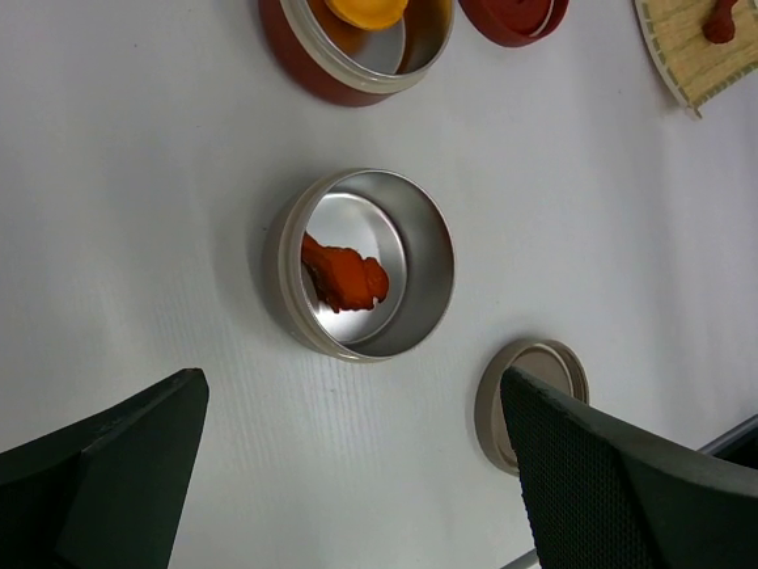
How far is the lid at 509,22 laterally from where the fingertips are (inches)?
4.9 in right

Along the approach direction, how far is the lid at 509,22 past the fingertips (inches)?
around 14.0 in

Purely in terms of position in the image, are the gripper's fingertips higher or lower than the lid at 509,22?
lower

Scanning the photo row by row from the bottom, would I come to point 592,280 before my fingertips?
no

